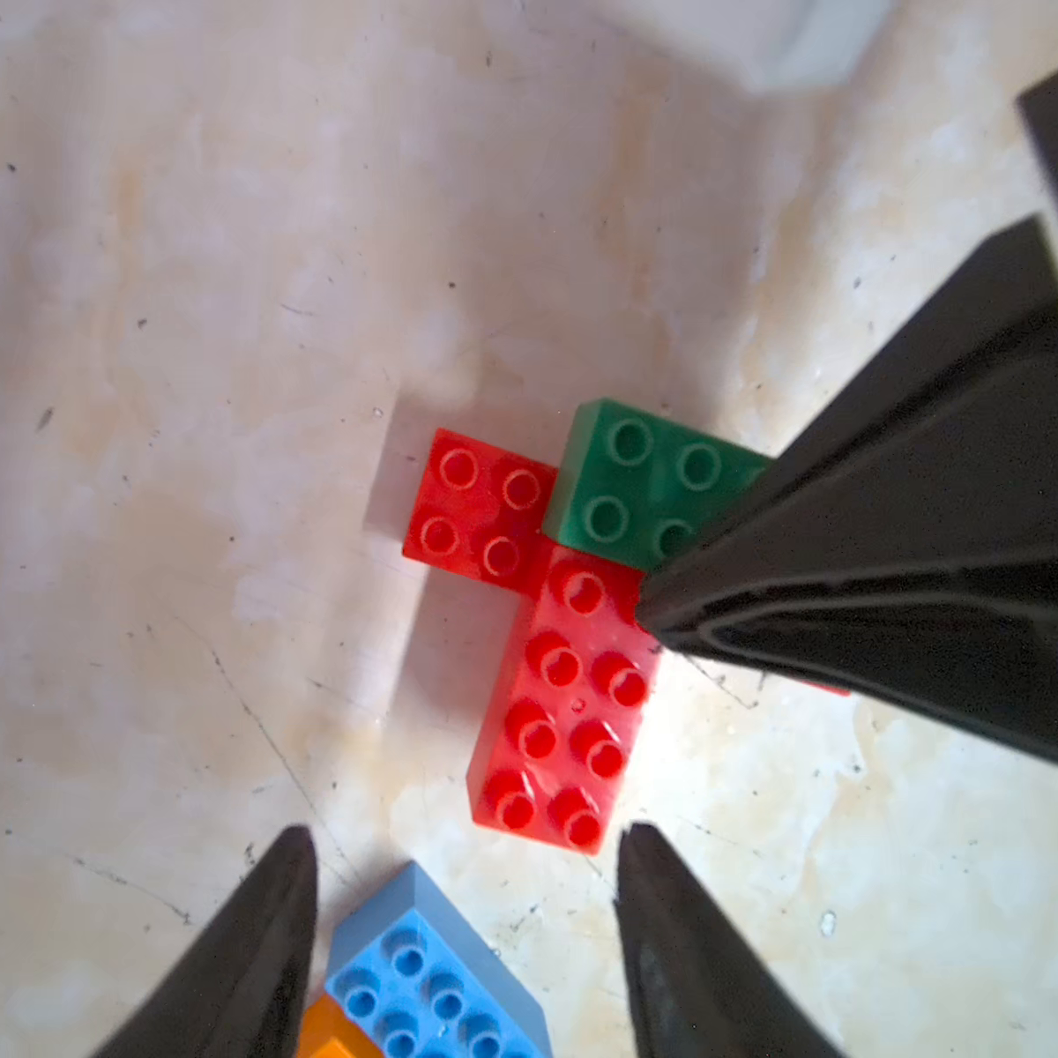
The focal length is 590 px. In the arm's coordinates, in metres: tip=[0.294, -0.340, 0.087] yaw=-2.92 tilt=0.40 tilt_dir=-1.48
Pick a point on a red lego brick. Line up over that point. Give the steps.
Red lego brick: pixel (483, 497)
Where the gripper would land: (448, 692)
Gap right in the image ≈ 0.008 m
Gap up in the image ≈ 0.053 m
Image right, in the arm's axes = (cos(yaw), sin(yaw)) = (cos(-2.92), sin(-2.92)) = (-0.976, -0.220)
Image up, in the arm's axes = (-sin(yaw), cos(yaw)) = (0.220, -0.976)
Move = gap right × image right + gap up × image up = 0.008 × (-0.976, -0.220) + 0.053 × (0.220, -0.976) = (0.004, -0.053) m
Target = tip + move = (0.294, -0.340) + (0.004, -0.053) = (0.298, -0.393) m
Distance to move = √(0.004² + (-0.053)²) = 0.053 m
Lined up to begin with (within 0.02 m)? 0.053 ≥ 0.02, so no
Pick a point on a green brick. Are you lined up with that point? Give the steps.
Green brick: pixel (647, 475)
Where the gripper would land: (448, 692)
Gap right in the image ≈ 0.044 m
Gap up in the image ≈ 0.058 m
Image right, in the arm's axes = (cos(yaw), sin(yaw)) = (cos(-2.92), sin(-2.92)) = (-0.976, -0.220)
Image up, in the arm's axes = (-sin(yaw), cos(yaw)) = (0.220, -0.976)
Move = gap right × image right + gap up × image up = 0.044 × (-0.976, -0.220) + 0.058 × (0.220, -0.976) = (-0.030, -0.066) m
Target = tip + move = (0.294, -0.340) + (-0.030, -0.066) = (0.264, -0.406) m
Distance to move = √((-0.030)² + (-0.066)²) = 0.072 m
Lined up (within 0.02 m)? 0.072 ≥ 0.02, so no
